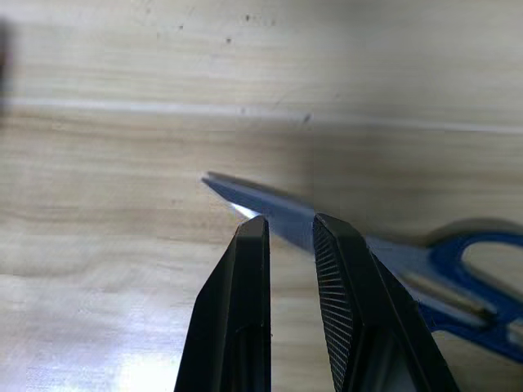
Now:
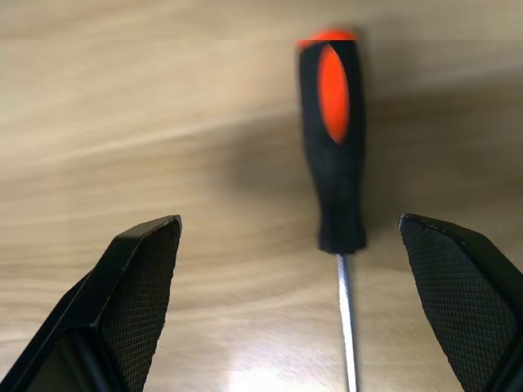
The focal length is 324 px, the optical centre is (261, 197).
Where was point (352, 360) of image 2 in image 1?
out of view
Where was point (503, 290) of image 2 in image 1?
on the gripper
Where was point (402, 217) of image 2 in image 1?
on the gripper
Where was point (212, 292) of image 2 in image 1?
out of view
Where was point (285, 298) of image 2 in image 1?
out of view
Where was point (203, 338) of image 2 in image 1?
out of view
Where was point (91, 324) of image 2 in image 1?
on the gripper
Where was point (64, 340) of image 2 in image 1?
on the gripper
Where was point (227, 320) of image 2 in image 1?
out of view
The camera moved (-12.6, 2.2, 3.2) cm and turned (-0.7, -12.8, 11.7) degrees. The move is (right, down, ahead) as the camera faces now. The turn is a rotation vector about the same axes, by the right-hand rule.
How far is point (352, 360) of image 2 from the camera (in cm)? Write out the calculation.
In image 1: out of view, so can't triangulate
Depth by eye ≈ 13.5 cm
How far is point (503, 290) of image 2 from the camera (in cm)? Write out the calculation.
In image 1: it moves with the camera, so can't triangulate
Depth by eye ≈ 6.1 cm
